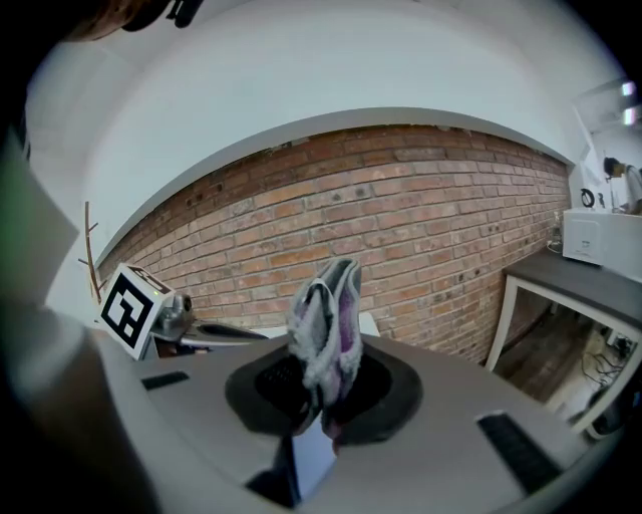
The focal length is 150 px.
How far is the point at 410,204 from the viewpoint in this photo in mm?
492

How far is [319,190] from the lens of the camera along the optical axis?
505 millimetres

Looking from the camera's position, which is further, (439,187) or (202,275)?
(202,275)

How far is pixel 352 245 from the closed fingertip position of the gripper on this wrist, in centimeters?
44.6

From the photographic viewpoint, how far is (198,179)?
521mm

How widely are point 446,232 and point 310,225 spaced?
533 millimetres

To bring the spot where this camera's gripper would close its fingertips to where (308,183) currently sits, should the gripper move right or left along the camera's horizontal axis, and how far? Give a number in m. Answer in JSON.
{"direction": "left", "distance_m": 0.046}

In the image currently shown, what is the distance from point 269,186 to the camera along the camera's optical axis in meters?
0.512

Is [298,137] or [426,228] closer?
[298,137]

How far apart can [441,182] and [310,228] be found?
54.6 cm

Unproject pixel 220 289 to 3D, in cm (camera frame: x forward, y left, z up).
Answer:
(59.2, 45.9, -14.6)

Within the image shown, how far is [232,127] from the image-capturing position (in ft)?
1.147

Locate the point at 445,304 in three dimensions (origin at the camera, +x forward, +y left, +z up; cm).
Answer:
(54.3, -53.6, -20.9)

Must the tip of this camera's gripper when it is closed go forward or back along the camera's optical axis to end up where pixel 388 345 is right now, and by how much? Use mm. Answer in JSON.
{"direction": "back", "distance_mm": 31}

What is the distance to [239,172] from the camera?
0.509m

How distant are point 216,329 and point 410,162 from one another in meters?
0.713

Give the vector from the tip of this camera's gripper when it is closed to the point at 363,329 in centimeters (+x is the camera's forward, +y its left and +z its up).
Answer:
(36.3, -14.1, -19.0)

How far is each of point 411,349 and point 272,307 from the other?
1.970 feet

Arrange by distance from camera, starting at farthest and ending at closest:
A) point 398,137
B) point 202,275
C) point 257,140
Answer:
point 202,275, point 398,137, point 257,140

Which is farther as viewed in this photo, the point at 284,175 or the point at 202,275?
the point at 202,275

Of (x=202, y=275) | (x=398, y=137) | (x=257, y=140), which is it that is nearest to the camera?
(x=257, y=140)

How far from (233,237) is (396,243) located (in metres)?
0.629

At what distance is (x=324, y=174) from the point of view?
1.621 feet

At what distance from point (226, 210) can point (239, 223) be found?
0.085 meters

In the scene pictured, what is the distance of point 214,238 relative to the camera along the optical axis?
0.560 m

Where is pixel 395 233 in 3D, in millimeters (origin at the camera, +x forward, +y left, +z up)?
(513, -260, 85)

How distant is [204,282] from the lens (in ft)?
1.953
